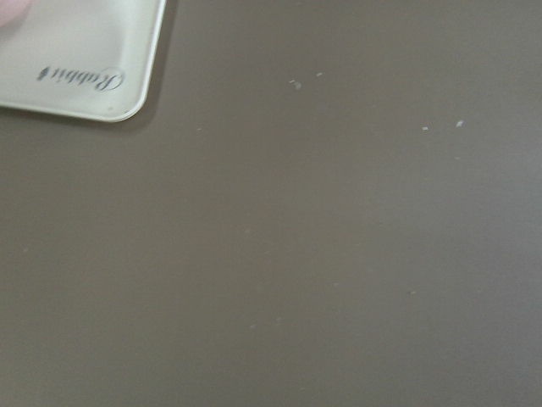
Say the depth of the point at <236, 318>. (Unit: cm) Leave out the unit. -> 35.8
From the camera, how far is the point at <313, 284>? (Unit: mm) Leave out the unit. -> 363
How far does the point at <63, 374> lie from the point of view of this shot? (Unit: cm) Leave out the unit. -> 35.0
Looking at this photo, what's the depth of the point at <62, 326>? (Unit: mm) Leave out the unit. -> 358
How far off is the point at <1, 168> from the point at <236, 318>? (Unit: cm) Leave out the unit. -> 27.2
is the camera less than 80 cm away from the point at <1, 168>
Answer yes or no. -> Yes.
